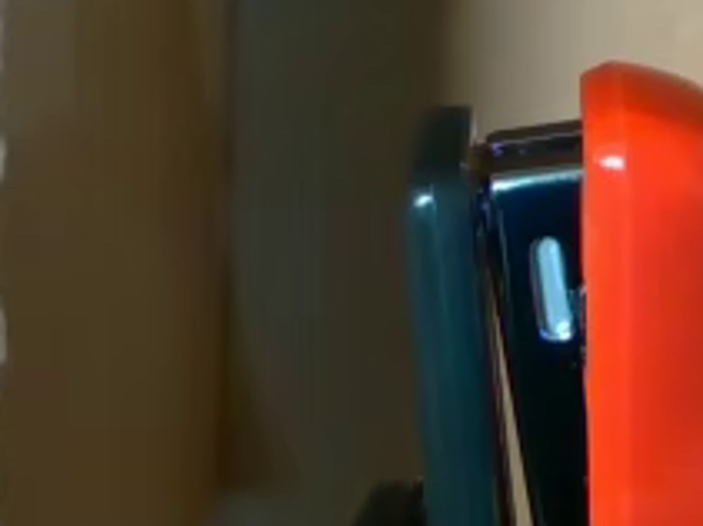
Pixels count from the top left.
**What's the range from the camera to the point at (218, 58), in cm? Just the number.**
19.1

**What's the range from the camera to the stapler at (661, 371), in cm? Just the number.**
6.7

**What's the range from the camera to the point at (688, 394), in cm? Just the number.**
6.7

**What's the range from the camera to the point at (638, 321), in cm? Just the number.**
6.7

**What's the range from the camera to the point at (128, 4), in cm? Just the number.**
14.1

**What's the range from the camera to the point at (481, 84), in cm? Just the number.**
20.0

